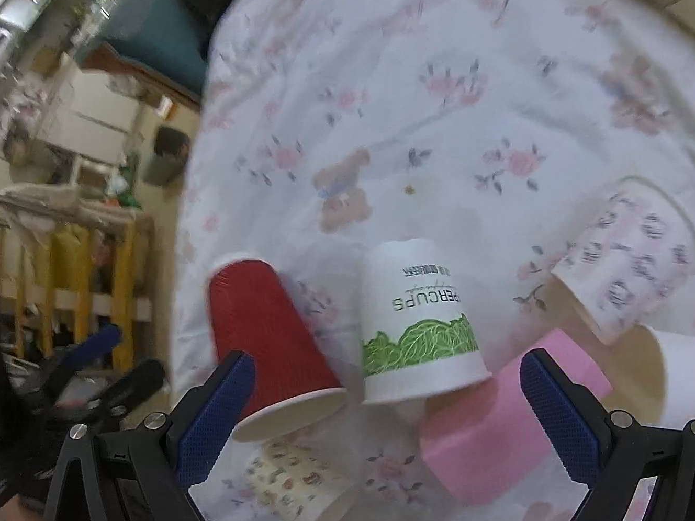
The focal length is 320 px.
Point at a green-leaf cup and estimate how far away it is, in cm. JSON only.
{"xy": [418, 325], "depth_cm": 15.0}
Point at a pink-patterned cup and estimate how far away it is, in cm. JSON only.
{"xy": [631, 263], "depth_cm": 11.6}
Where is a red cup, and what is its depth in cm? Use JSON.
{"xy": [267, 341], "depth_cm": 18.7}
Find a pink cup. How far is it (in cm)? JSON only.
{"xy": [499, 430], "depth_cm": 13.3}
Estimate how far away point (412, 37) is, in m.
0.24
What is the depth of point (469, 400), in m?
0.15
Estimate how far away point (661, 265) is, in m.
0.11
